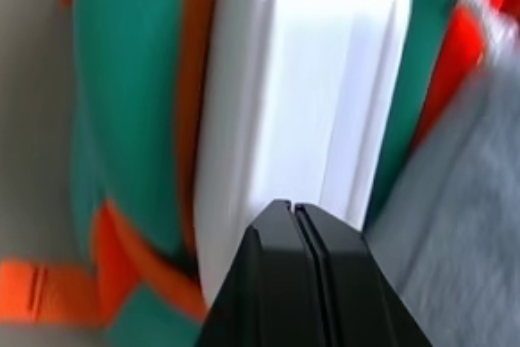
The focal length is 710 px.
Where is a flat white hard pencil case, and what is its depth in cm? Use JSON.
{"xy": [299, 90], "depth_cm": 12.1}
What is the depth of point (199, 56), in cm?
13.4
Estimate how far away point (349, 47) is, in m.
0.120
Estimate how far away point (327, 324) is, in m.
0.095
